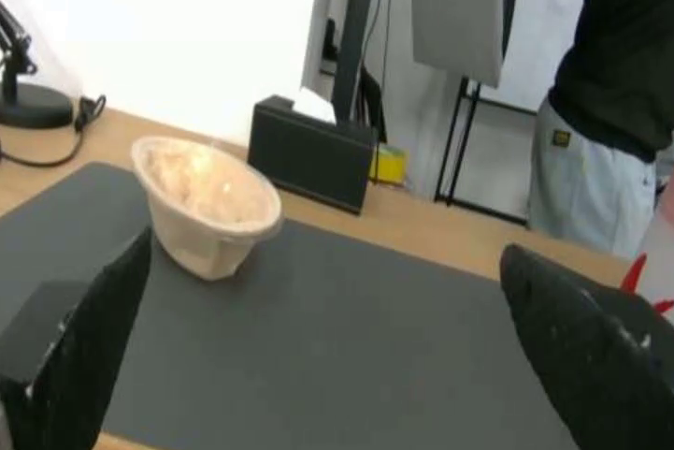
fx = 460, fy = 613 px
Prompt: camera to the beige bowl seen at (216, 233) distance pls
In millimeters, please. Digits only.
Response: 412

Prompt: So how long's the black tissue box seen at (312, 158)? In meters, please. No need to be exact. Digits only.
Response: 0.19

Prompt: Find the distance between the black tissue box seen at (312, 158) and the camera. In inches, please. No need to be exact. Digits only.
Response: 29

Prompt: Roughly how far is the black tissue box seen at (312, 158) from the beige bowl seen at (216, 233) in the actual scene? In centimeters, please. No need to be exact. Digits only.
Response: 35

